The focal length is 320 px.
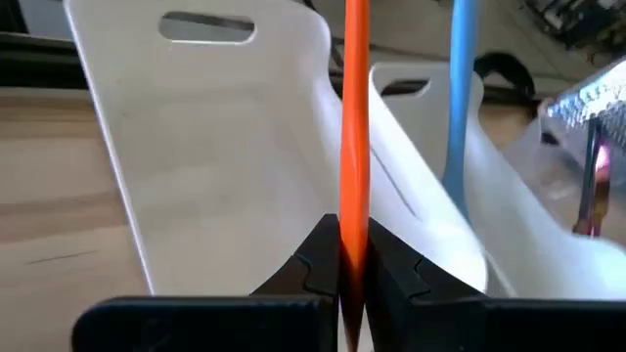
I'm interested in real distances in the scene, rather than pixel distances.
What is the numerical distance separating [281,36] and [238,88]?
44 mm

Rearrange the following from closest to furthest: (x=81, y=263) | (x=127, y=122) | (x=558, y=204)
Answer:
(x=81, y=263)
(x=127, y=122)
(x=558, y=204)

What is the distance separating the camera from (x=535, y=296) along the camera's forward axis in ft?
0.768

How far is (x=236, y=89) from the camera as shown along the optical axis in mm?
213

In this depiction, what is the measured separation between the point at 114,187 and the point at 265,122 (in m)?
0.101

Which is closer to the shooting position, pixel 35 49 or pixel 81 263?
pixel 81 263

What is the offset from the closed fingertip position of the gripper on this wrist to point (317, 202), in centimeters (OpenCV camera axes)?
(-0.9, -0.3, 10.4)

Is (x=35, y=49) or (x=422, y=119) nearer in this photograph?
(x=35, y=49)

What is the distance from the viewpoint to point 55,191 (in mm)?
155

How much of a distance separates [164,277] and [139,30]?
0.122 m

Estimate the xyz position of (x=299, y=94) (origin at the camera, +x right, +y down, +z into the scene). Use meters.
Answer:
(-0.011, -0.061, 0.231)

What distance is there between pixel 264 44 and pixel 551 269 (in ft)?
0.865

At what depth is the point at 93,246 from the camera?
15.0 cm

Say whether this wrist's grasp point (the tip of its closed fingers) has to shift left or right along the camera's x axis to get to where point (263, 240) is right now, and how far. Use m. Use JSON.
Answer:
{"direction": "left", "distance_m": 0.040}

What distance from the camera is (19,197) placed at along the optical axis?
0.485 ft

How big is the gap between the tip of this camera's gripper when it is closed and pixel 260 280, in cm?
8.4

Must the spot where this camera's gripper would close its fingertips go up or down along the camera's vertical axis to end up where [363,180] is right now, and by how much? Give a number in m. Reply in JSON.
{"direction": "up", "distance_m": 0.019}

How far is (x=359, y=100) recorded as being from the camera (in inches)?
3.19

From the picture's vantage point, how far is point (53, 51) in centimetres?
19.0

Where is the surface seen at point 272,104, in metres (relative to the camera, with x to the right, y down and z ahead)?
(-0.030, -0.052, 0.224)

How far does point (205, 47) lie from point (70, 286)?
0.141m

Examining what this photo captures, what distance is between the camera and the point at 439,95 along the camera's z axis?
0.875 feet

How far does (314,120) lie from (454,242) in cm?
12.7

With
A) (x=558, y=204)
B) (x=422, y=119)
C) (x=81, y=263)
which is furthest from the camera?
(x=558, y=204)

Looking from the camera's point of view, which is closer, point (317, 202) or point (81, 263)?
point (81, 263)

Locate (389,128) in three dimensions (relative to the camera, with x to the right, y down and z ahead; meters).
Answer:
(0.044, -0.029, 0.187)

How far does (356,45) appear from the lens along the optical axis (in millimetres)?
81
